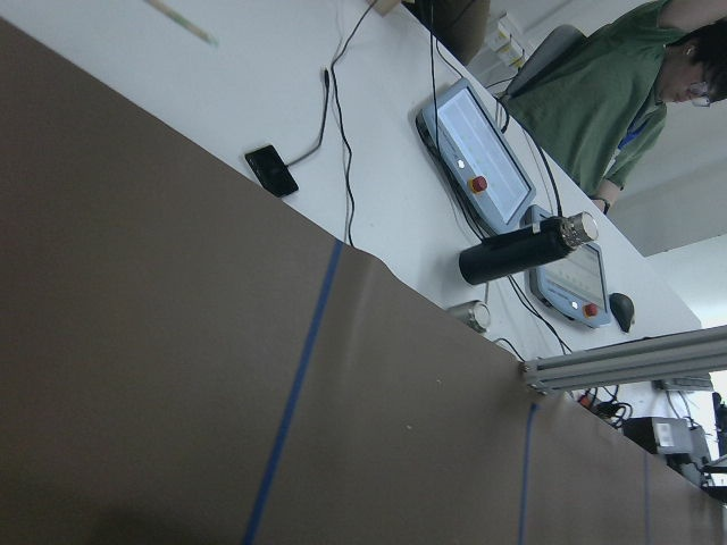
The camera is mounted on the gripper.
Need to know the nearer one: point (147, 164) or point (200, 53). Tell me briefly.
=> Looks like point (147, 164).
How far off is point (268, 258) from whoever took this picture in inches? Tell me briefly.
=> Point (268, 258) sits about 20.6 in away.
I'd like the distance from the camera to point (342, 176). Answer in inches. Tell me briefly.
=> 31.0 in, roughly.
Give me the depth of point (142, 472). Answer in inches. Tell me briefly.
=> Looks like 15.2 in.
What depth would a depth sensor at the camera report for point (245, 441) in inches? Tell me briefly.
=> It's 17.5 in away.
Report the depth value at point (417, 249). Answer in inches. Tell me briefly.
=> Looks like 32.8 in.
